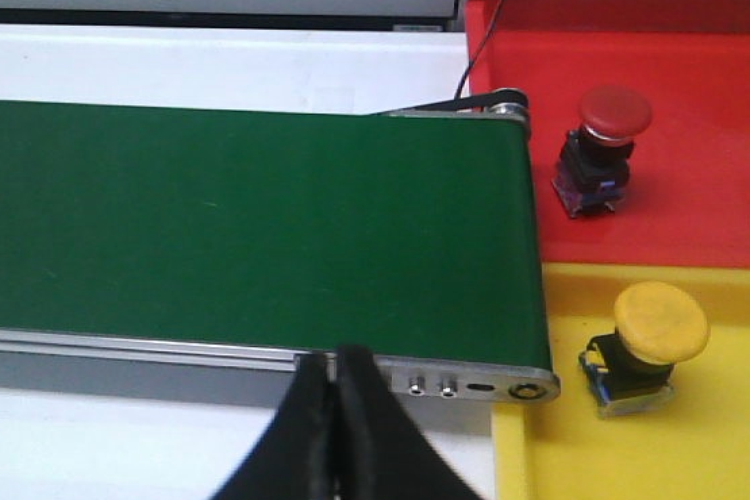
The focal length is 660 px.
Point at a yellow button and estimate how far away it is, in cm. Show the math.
Position in the image: (662, 325)
Opposite edges: (662, 283), (662, 364)
Apparent span = 364 - 283 = 81 px
Physical span ~ 3.6 cm
Distance from the camera = focal length * physical span / apparent span = 660 * 3.6 / 81 = 29.3 cm
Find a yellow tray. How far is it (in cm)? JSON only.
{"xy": [665, 485], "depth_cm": 31.3}
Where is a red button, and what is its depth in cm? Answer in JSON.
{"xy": [614, 111], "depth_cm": 35.8}
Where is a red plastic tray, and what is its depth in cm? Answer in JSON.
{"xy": [683, 43], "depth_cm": 50.1}
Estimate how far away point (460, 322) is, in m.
0.297
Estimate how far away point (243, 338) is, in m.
0.297
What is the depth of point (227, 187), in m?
0.351
